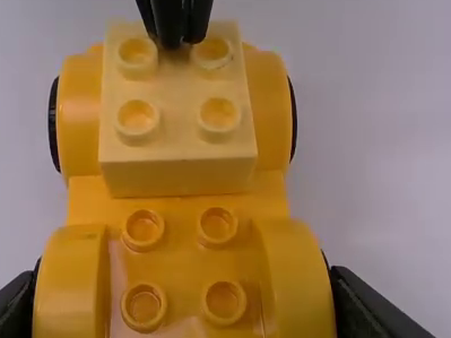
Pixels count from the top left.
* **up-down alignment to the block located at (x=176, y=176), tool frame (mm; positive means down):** -24
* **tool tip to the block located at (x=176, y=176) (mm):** 26
